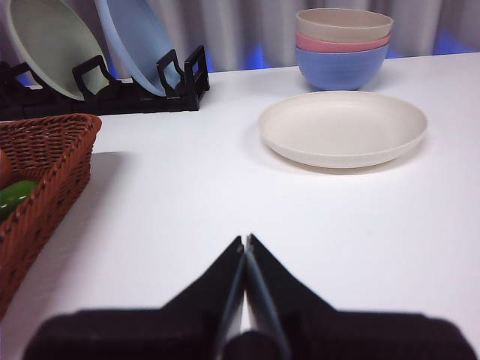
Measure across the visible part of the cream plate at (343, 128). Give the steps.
Physical span ~ 18.8 cm
Edge pixels: (259, 129), (426, 129)
Span in pixels = 426 - 259 = 167 px
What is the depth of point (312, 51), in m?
0.507
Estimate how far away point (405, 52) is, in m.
0.712
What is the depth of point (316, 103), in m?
0.491
